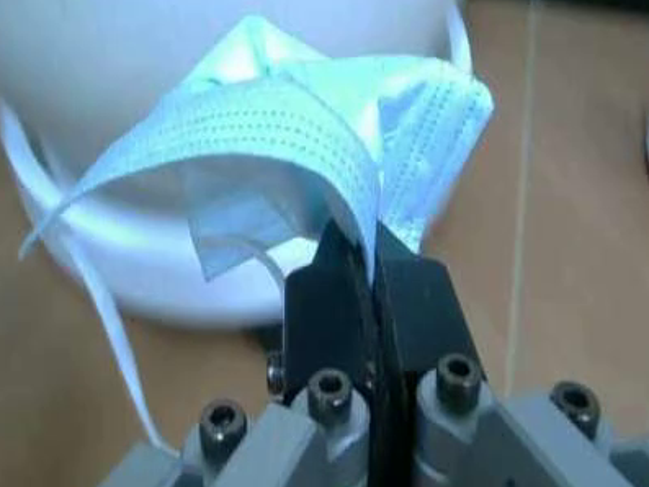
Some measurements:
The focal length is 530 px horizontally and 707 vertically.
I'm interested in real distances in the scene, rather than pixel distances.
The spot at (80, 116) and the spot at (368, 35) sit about 0.16 metres from each other.
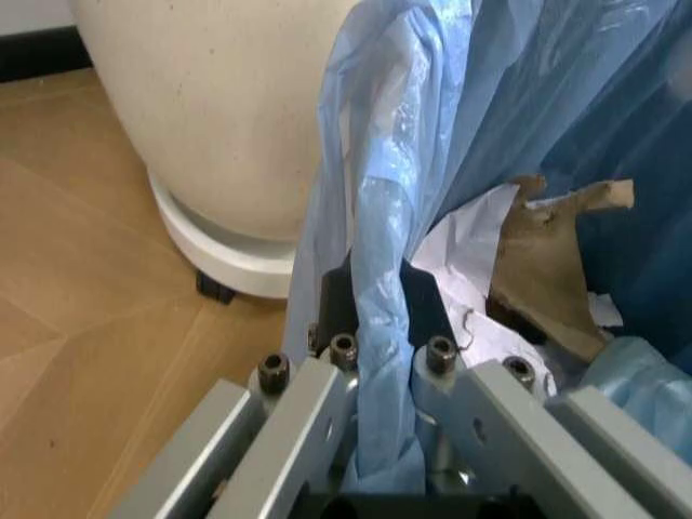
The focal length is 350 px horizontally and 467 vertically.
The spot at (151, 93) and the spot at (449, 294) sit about 0.25 metres from each other.
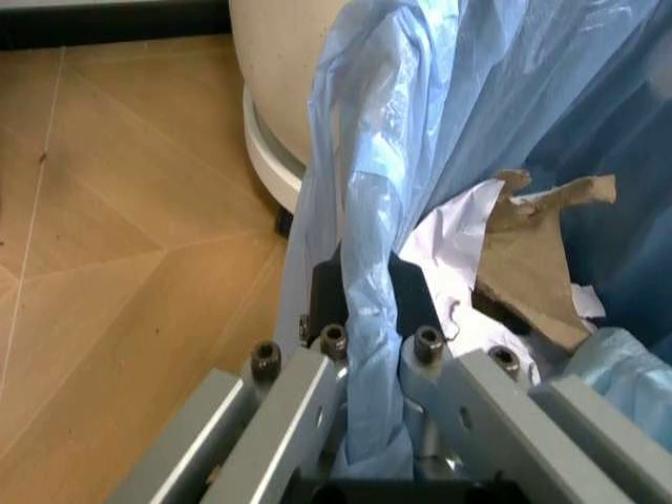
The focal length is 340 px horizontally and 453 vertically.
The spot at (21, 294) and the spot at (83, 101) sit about 0.33 metres from each other.
